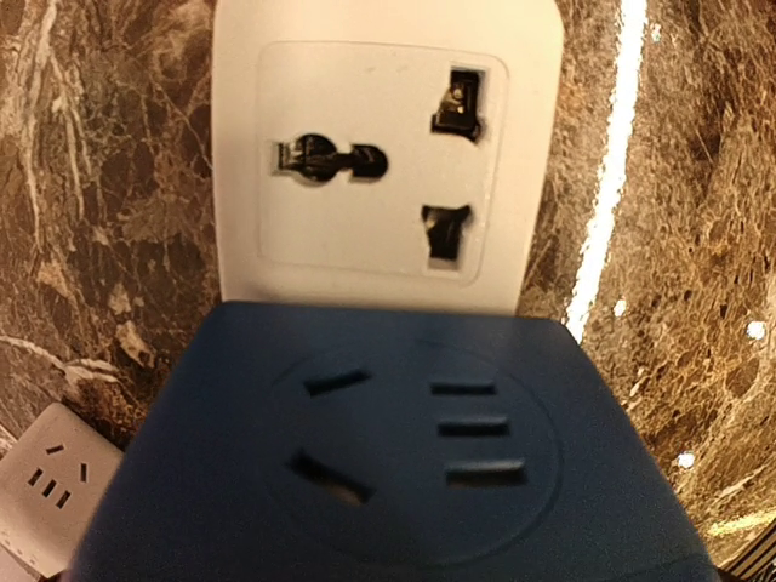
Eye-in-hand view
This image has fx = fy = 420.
[request] Measuring how far the white power strip at pixel (383, 130) is from the white socket block at pixel (57, 472), with the tape's end hooked on the white power strip at pixel (383, 130), which way does the tape run across the photo: right or left?
[reply] Left.
[request] A gripper starting at the camera moves straight at a fixed speed. Which of the white socket block at pixel (57, 472) or the white power strip at pixel (383, 130) takes less time to reach?
[reply] The white power strip.
[request] In a horizontally flipped copy of this photo, is the white socket block at pixel (57, 472) to the right or left of the white power strip at pixel (383, 130)?
[reply] Right.
[request] If this photo were rotated 180 degrees, which would then sit nearer the top edge, the white power strip at pixel (383, 130) or the white socket block at pixel (57, 472)?
[reply] The white socket block.
